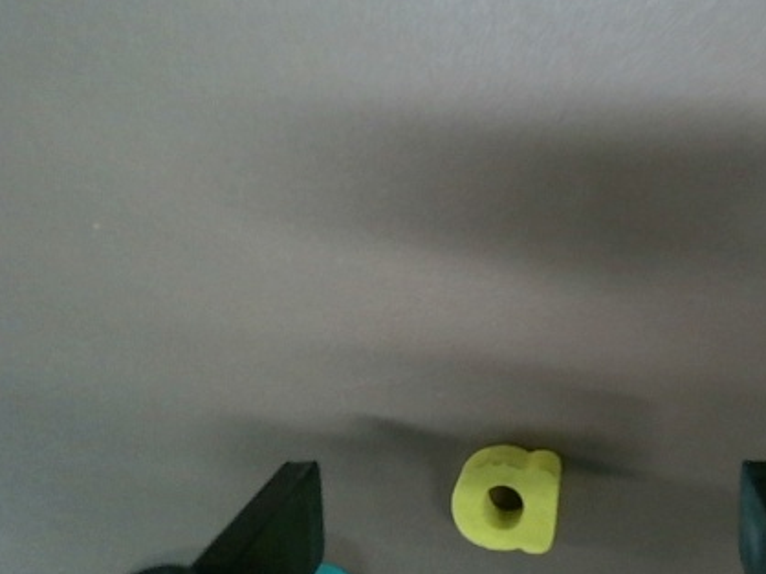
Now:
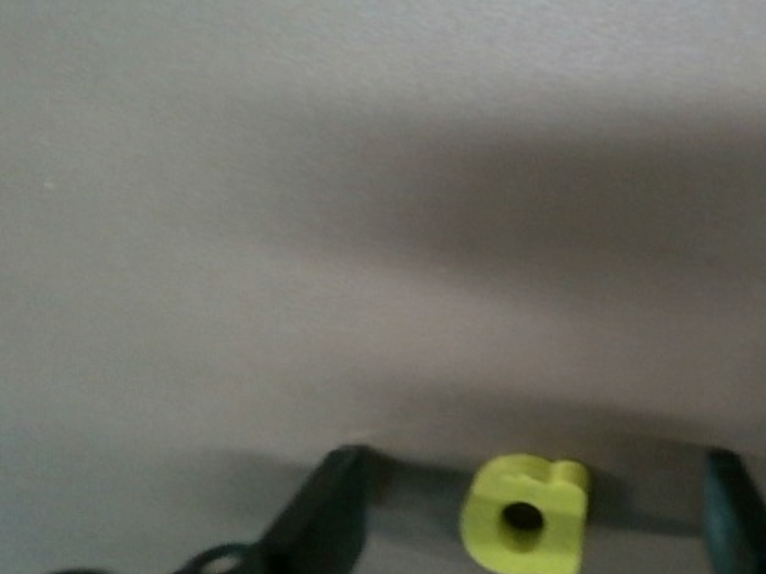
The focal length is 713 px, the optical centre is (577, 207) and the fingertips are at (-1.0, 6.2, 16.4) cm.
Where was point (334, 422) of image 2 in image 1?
[337, 390]
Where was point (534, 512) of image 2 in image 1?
[514, 495]
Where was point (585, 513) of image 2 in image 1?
[562, 492]
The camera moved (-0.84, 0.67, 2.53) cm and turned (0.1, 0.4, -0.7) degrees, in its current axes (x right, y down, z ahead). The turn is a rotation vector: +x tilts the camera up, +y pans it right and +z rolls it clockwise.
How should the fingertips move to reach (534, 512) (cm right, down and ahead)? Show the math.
In image 1: (514, 495)
Lens distortion: small
Corrected for the turn = (514, 495) rotated by (-0.1, -0.4, 0.7) degrees = (505, 496)
Disparity in x = 505 - 534 = -29 px
Pixels from centre = 505 - 577 = -72 px
Depth = (focal length × move right - pixels from centre × move ahead) / disparity = (713 × (-0.84) - (-72) × 2.53) / (-29) = (-598.92 - (-182.16)) / (-29) = -416.76 / (-29) = 14.4 cm
Right of the camera = (x - centre x) × depth / focal length = (534 - 577) × 14.4 / 713 = -0.9 cm
Down from the camera = (y - centre y) × depth / focal length = (512 - 207) × 14.4 / 713 = 6.2 cm
Offset = (right, down, depth) - fingertips = (-0.9, 6.2, 14.4) - (-1.0, 6.2, 16.4) = (0.1, 0.0, -2.0) cm
Between the fingers? yes
